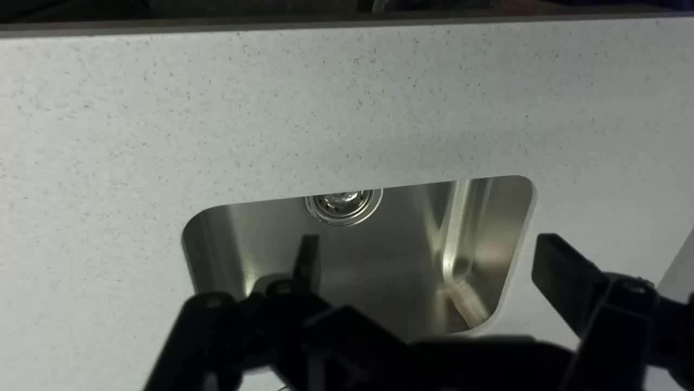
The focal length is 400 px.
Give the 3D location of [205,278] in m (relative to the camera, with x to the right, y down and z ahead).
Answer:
(-0.175, 0.099, 0.485)

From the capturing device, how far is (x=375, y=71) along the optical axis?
328 millimetres

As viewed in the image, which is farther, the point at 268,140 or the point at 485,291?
the point at 485,291

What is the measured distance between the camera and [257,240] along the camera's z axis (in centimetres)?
59.4

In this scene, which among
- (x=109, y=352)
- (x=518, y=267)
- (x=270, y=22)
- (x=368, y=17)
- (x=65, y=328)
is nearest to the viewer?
(x=270, y=22)

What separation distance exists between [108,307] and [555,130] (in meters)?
0.487

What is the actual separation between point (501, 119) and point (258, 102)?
225 millimetres

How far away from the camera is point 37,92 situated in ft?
0.942

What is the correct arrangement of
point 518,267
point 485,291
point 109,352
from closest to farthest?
point 109,352, point 518,267, point 485,291

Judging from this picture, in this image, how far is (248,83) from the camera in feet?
1.026

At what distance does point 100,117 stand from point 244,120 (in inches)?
4.19

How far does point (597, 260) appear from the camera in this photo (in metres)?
0.528

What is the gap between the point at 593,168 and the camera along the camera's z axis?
0.436 metres

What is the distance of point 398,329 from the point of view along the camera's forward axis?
23.82 inches

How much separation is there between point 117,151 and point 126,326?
211 mm

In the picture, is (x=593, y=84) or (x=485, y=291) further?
(x=485, y=291)

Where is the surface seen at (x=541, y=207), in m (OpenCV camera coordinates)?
(0.220, 0.012, 0.454)

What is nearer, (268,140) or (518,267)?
(268,140)

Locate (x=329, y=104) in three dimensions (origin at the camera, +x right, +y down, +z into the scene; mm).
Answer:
(-16, -78, 336)

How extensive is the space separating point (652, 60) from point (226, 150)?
40.1cm

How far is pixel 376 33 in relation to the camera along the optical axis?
31.1 centimetres

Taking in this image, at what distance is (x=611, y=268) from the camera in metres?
0.546

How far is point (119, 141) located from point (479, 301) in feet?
1.726
